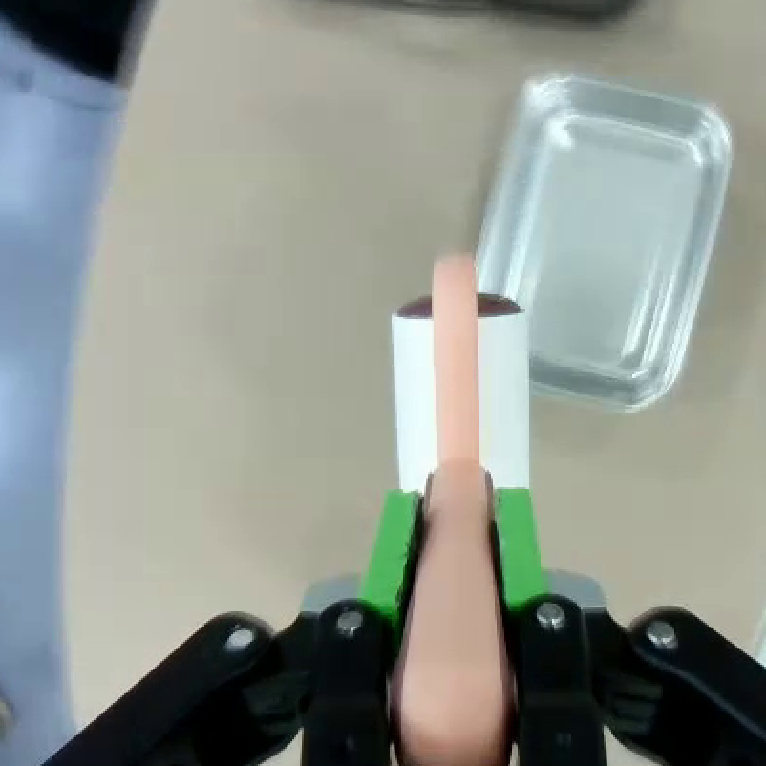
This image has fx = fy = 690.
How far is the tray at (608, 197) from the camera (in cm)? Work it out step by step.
Actual size ≈ 18.8 cm
Edges: (562, 393), (632, 90)
Size in pixels = √((632 − 562)² + (393 − 90)²) = 311 px
Distance = focal length × actual size / size in pixels = 690 × 18.8 / 311 = 41.7 cm
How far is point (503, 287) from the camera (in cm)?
41.5
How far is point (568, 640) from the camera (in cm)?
10.0
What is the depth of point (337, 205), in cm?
48.7
